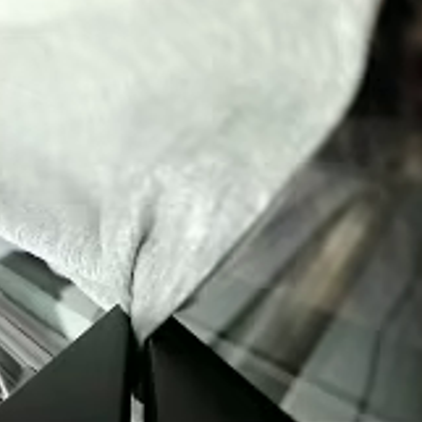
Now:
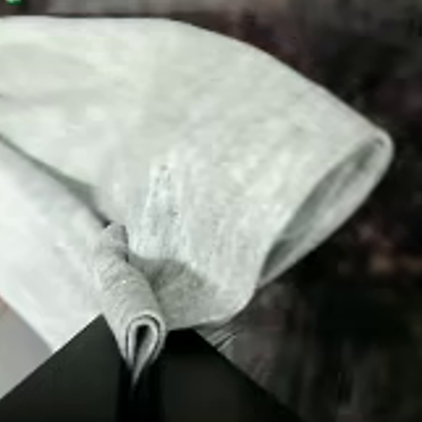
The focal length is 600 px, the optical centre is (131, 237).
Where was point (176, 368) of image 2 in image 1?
on the gripper
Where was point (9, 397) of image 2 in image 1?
on the gripper
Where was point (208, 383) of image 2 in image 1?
on the gripper
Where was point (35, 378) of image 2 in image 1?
on the gripper
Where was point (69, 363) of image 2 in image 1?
on the gripper
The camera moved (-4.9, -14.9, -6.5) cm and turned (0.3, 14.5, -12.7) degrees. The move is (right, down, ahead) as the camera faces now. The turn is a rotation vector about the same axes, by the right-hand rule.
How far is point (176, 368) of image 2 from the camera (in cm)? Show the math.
Same point in image 1: it moves with the camera, so can't triangulate
Estimated depth: about 14.6 cm
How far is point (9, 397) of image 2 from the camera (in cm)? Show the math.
Same point in image 1: it moves with the camera, so can't triangulate
Estimated depth: about 13.0 cm
